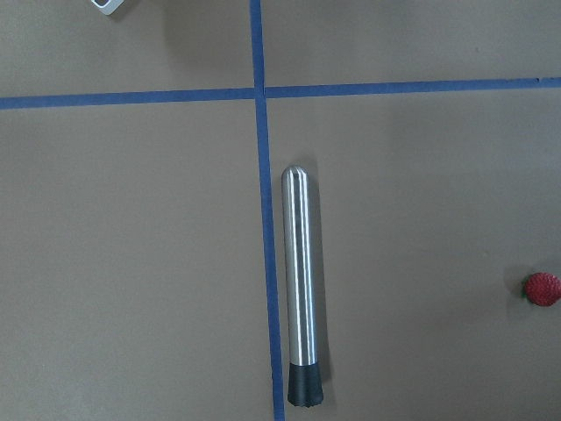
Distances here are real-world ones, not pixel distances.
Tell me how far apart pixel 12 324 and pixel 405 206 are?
0.368 m

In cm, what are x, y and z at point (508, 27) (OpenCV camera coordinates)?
(21.6, -17.5, 38.4)

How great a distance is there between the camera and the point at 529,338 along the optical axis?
1.293 ft

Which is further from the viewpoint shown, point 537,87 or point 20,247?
point 537,87

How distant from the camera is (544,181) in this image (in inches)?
15.38

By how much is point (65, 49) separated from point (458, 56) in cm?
35.4

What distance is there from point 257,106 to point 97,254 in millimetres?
194

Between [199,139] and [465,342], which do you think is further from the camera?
[465,342]

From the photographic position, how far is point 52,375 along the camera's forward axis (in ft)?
1.183

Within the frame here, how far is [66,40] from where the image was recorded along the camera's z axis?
35.4cm

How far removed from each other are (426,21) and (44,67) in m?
0.345

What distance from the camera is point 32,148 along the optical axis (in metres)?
0.354

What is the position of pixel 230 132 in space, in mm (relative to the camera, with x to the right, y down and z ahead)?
(-45, -72, 367)

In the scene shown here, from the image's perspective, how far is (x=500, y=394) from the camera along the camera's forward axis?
1.291ft

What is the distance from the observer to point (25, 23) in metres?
0.351

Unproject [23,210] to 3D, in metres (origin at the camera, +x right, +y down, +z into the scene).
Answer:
(-0.225, -0.002, 0.355)

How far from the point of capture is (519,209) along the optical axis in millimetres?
390

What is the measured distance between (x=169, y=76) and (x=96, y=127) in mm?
78

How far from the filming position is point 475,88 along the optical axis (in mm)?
383

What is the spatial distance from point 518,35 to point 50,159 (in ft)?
1.458
